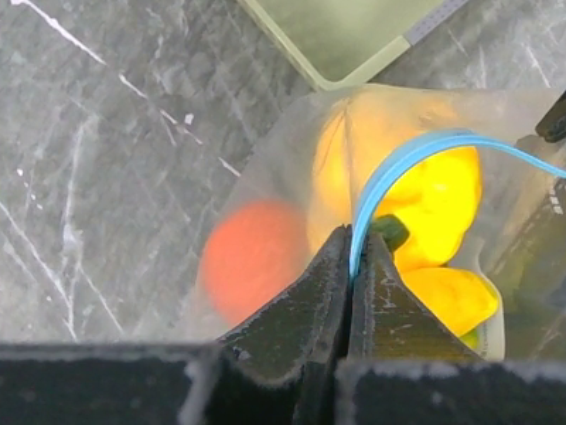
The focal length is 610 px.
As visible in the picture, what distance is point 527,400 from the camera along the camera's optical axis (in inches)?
1.25

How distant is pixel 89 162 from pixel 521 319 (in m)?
0.349

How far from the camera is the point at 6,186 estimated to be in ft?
1.595

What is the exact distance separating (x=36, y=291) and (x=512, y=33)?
41.6 cm

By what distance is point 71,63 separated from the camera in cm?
48.9

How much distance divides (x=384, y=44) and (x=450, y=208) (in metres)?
0.281

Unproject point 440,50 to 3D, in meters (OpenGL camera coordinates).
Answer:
(0.128, 0.131, -0.474)

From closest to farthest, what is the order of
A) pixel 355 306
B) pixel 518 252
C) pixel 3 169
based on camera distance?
pixel 355 306, pixel 518 252, pixel 3 169

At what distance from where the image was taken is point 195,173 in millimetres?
479

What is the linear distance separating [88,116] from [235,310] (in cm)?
18.4

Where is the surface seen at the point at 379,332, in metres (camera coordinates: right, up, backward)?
(0.014, -0.017, -0.085)

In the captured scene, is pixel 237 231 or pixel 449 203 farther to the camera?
pixel 237 231

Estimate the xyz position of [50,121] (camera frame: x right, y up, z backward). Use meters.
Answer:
(-0.171, 0.070, -0.487)

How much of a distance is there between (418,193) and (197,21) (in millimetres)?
317

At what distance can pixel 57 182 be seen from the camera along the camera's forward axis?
1.589 ft

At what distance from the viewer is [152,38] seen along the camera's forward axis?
1.598ft

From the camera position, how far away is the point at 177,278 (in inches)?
18.71

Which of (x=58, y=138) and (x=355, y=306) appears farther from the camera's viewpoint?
(x=58, y=138)

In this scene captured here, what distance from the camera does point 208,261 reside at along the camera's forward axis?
47.4cm

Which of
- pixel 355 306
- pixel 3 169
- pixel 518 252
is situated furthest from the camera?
pixel 3 169

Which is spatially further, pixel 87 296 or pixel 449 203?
pixel 87 296

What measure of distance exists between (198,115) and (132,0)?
0.105 m

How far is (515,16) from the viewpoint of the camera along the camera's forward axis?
47.2 cm
